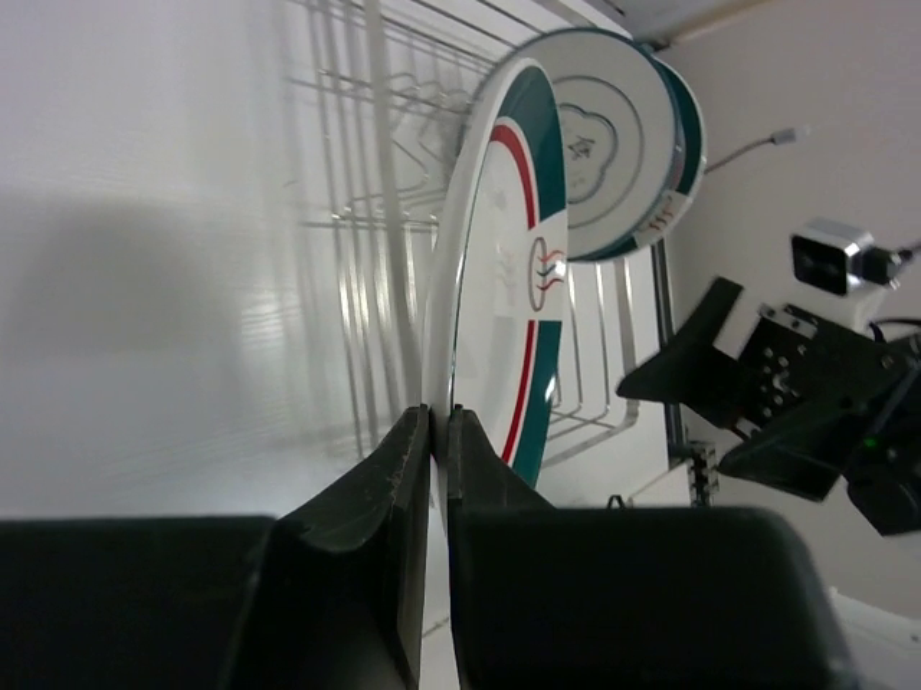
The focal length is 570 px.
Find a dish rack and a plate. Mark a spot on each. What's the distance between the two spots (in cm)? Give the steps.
Dish rack: pixel (382, 75), depth ≈ 48.4 cm
Plate: pixel (619, 108), depth ≈ 49.1 cm
Offset across the image ≈ 20.8 cm
Depth offset = 49.1 − 48.4 = 0.7 cm
Total distance = √(offset across the image² + depth offset²) = √(20.8² + 0.7²) = 20.8 cm
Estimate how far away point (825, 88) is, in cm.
88.7
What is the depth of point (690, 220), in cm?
104.8
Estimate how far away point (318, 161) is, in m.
0.434
